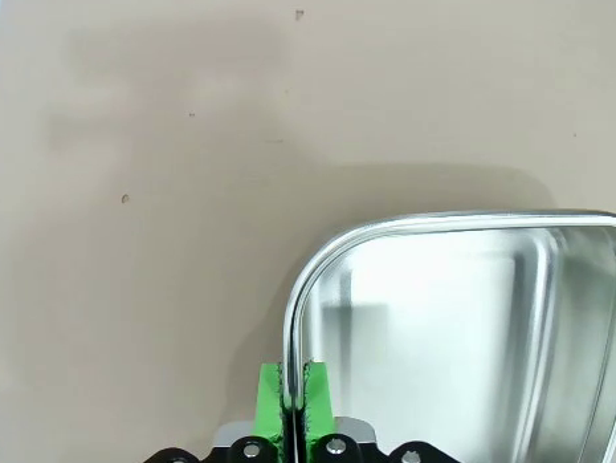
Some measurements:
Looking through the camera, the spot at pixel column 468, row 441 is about 19.6 cm away.
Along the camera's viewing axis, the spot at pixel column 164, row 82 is 16.9 cm out.
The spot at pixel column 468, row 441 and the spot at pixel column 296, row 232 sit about 12.3 cm from each other.
